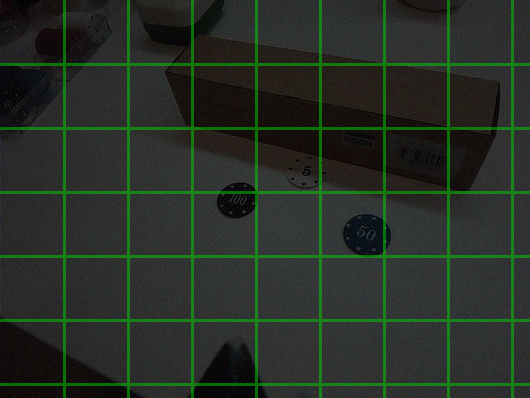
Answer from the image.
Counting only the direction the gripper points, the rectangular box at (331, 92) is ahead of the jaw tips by 0.259 m.
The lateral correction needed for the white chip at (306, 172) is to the right.
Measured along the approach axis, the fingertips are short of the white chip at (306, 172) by 0.255 m.
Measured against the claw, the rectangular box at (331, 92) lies right.
